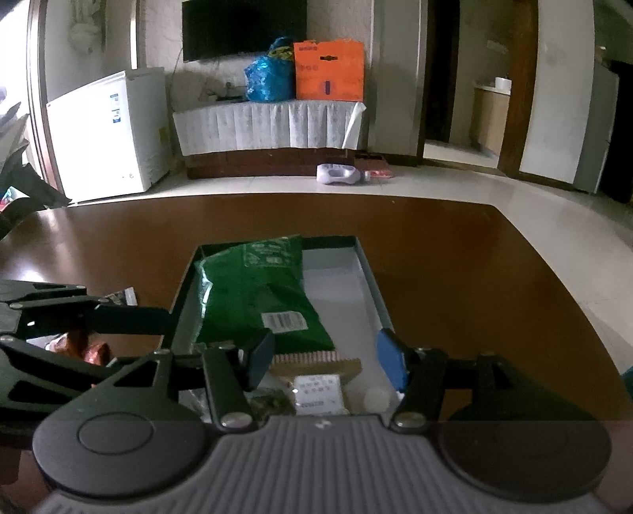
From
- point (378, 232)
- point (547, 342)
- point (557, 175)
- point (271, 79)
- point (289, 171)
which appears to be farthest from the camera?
point (557, 175)

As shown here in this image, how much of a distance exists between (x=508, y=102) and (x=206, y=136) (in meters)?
3.203

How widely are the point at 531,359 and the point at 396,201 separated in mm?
381

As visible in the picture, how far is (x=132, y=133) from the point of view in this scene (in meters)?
1.639

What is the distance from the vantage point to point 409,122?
224.4 cm

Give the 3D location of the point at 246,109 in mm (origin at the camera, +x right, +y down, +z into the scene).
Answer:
(-522, -1024, 1776)

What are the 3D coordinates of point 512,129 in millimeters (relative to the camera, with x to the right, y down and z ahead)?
(1997, -1384, 2429)

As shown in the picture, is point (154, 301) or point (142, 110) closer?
point (154, 301)

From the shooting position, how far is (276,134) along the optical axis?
188.9 centimetres

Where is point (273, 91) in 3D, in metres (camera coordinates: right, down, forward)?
(-0.327, -1.119, 1.718)

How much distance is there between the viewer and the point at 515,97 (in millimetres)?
2250

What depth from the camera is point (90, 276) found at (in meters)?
0.352

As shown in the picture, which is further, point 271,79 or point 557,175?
point 557,175

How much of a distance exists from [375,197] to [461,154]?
3157 mm

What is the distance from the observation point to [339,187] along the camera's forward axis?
191.6 centimetres

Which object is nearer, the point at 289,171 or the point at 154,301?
the point at 154,301

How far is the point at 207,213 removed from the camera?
19.92 inches

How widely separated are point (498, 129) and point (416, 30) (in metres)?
1.806

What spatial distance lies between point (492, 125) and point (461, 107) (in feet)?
2.057

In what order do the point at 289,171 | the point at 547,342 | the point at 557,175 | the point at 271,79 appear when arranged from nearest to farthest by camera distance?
the point at 547,342, the point at 271,79, the point at 289,171, the point at 557,175

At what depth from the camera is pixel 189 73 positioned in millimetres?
1988

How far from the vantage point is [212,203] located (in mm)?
544

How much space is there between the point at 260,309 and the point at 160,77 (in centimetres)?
260.3
